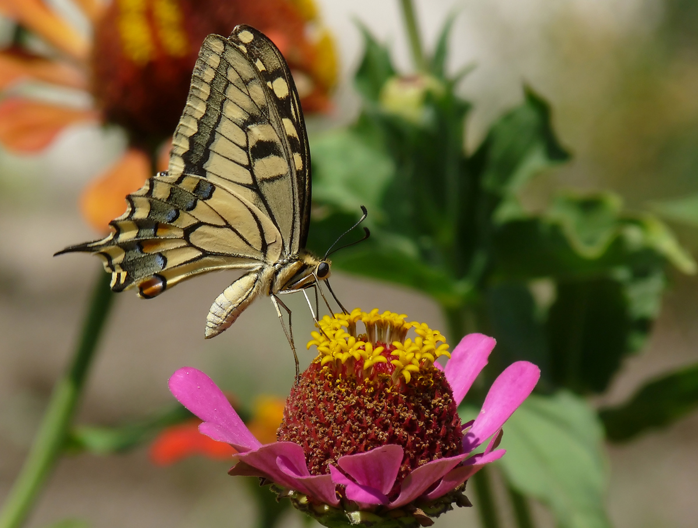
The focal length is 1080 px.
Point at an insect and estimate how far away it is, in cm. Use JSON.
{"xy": [226, 190], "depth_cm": 21.1}
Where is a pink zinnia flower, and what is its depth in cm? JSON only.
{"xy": [370, 421], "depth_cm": 16.1}
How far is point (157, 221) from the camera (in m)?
0.212
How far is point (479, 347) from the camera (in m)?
0.175
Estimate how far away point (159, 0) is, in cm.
24.5
